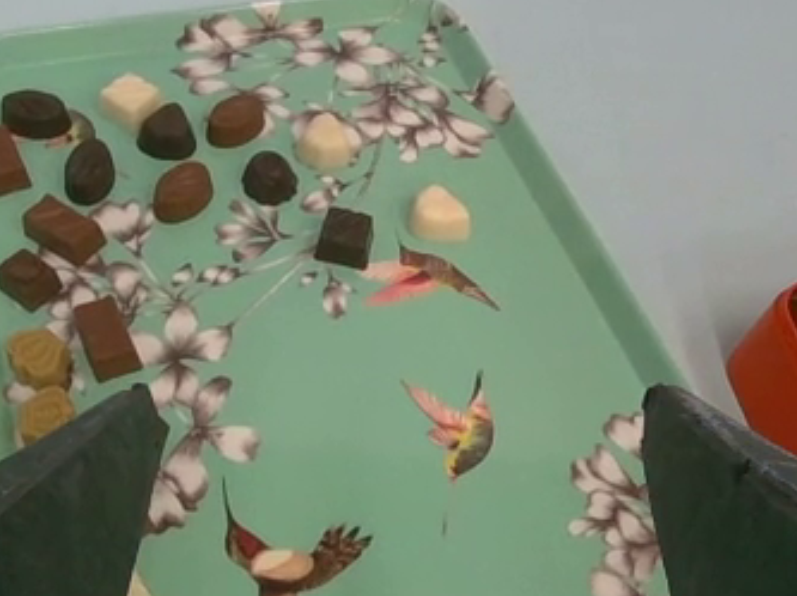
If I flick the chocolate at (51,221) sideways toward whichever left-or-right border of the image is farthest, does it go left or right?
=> right
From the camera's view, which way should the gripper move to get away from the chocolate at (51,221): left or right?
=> right
